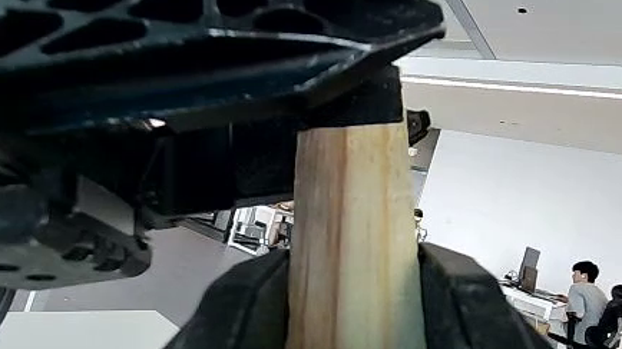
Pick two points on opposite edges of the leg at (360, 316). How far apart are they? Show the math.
Physical span: about 2.5 cm
Edge pixels: (290, 316), (422, 316)
Span in pixels = 422 - 290 = 132 px
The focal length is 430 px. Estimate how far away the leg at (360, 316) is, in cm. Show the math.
Depth = focal length * physical span / span in pixels = 430 * 2.5 / 132 = 8.1 cm
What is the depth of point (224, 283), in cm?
7.5
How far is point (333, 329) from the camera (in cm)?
8.2
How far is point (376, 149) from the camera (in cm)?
8.7
